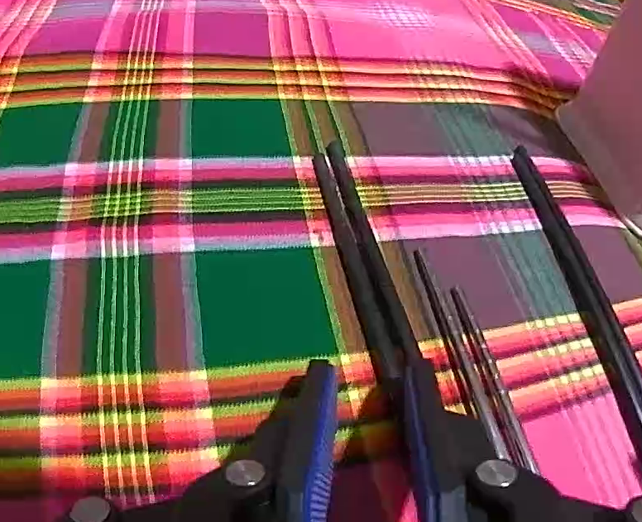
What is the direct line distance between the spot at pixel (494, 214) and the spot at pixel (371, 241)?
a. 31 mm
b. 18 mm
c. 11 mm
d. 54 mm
d.
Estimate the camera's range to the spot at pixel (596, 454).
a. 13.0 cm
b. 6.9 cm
a.
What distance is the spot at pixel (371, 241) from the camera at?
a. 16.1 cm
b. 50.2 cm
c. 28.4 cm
a.
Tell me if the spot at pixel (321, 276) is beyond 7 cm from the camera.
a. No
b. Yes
b.
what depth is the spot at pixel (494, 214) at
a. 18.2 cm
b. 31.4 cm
a.
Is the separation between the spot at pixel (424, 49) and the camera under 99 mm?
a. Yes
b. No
b.
